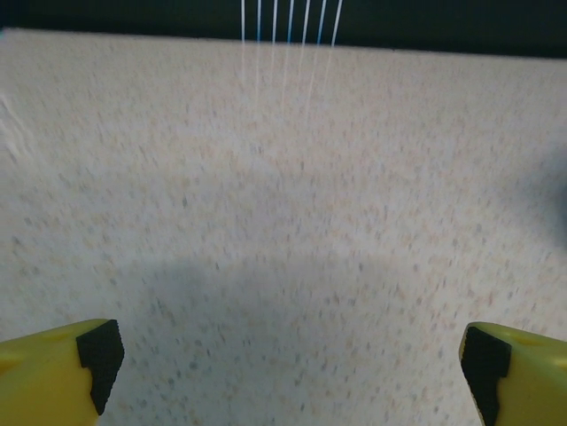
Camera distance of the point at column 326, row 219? About 24.1 cm
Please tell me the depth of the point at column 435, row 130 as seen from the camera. About 31.9 cm
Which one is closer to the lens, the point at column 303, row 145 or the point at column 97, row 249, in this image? The point at column 97, row 249
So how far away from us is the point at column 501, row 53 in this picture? About 46.0 cm
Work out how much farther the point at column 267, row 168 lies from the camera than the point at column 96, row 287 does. About 7.3 cm
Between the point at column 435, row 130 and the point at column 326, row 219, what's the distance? About 15.8 cm
